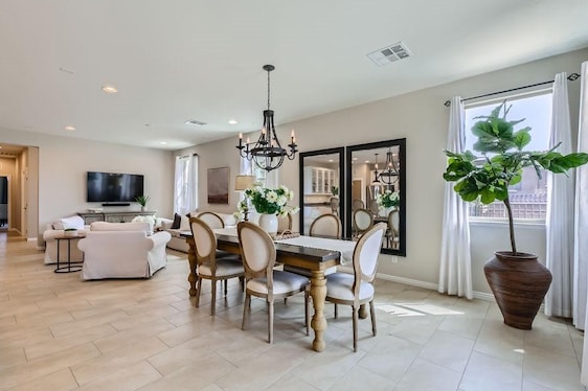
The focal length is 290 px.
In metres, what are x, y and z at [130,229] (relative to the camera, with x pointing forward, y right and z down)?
(4.41, -2.54, 0.53)

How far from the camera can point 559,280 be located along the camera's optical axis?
310cm

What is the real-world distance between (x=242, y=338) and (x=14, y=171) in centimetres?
1260

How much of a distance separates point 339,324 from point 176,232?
5.01 metres

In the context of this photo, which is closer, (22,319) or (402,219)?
(22,319)

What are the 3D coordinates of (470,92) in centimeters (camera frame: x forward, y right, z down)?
(378, 225, -132)

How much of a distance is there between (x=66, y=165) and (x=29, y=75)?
4.77 metres

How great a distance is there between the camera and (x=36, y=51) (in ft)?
9.72

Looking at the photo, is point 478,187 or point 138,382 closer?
point 138,382

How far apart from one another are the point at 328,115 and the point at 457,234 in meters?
2.86

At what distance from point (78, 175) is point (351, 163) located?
734 centimetres

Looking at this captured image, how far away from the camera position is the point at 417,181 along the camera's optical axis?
421 centimetres

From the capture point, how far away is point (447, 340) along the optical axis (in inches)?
104

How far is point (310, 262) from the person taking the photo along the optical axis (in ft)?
7.97

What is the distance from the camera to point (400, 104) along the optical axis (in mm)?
4359

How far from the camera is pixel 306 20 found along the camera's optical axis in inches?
99.1

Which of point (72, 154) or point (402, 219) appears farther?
point (72, 154)

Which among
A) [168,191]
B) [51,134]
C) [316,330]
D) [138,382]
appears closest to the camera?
[138,382]

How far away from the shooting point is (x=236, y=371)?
2090 millimetres

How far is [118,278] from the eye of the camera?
14.2ft

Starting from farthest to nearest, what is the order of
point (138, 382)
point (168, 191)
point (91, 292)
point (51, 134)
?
1. point (168, 191)
2. point (51, 134)
3. point (91, 292)
4. point (138, 382)

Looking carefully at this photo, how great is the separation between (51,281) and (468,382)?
5147 millimetres

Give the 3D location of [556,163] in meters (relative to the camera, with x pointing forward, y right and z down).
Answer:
(2.68, 2.34, -0.29)
